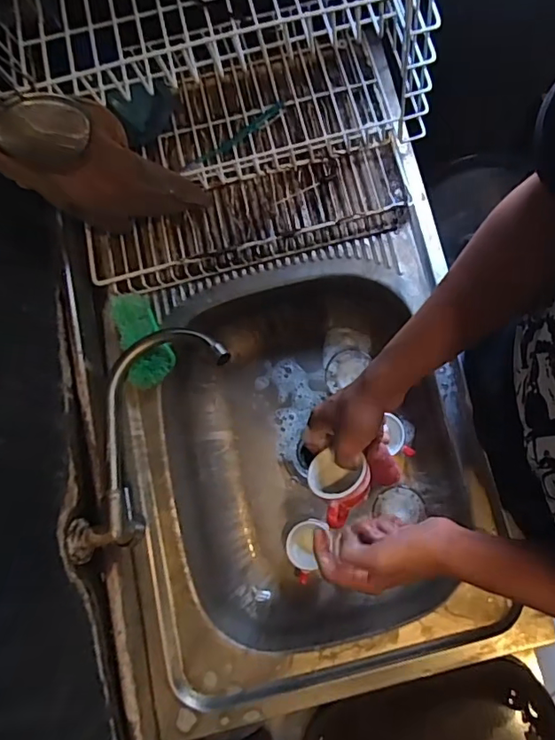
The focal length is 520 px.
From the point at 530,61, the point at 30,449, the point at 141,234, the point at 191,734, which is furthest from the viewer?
the point at 530,61

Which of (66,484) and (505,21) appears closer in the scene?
(66,484)

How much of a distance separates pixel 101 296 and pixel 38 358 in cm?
16.2

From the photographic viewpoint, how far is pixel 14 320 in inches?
24.43

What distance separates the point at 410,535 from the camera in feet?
1.617

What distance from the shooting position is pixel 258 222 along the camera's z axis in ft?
2.477

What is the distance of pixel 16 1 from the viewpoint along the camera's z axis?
62.4cm

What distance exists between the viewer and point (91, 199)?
63.4 centimetres

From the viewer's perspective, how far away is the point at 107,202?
654 millimetres

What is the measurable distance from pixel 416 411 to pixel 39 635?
0.515 m

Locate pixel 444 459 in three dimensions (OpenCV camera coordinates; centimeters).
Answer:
(24.5, 12.5, 73.3)

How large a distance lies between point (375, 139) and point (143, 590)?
674 mm

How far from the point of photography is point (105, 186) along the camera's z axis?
629 mm

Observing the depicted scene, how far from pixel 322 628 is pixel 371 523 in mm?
244

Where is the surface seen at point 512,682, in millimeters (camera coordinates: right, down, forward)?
(287, 373, 618)

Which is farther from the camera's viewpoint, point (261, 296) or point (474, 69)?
point (474, 69)

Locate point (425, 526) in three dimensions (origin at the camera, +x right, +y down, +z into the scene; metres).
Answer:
(0.146, 0.149, 0.499)

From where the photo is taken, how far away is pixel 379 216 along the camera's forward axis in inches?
27.95

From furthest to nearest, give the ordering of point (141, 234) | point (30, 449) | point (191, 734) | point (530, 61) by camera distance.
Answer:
point (530, 61)
point (141, 234)
point (191, 734)
point (30, 449)

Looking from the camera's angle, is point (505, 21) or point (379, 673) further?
point (505, 21)

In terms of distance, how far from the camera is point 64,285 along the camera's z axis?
0.714 metres

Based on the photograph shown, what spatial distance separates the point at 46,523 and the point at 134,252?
366mm

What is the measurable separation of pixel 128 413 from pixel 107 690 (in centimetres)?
30.8
